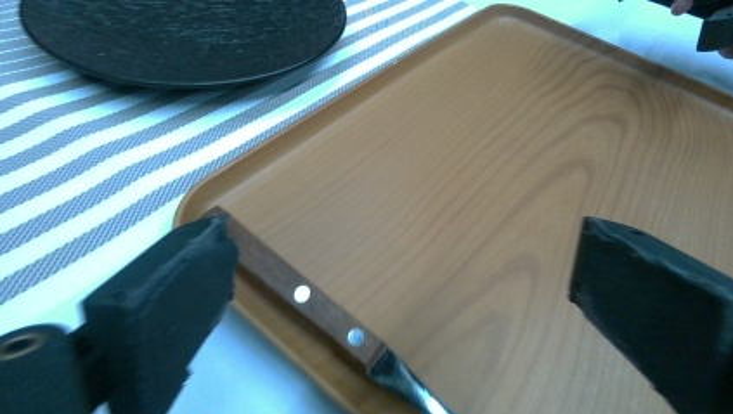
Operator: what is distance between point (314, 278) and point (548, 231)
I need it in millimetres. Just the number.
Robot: 126
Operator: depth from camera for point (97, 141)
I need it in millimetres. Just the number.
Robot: 200
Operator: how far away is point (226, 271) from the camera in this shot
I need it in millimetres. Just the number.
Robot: 84
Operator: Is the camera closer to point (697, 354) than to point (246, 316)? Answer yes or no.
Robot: yes
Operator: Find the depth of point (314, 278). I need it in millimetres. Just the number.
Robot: 164
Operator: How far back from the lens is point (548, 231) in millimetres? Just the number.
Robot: 199
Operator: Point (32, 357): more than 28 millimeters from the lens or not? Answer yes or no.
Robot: yes
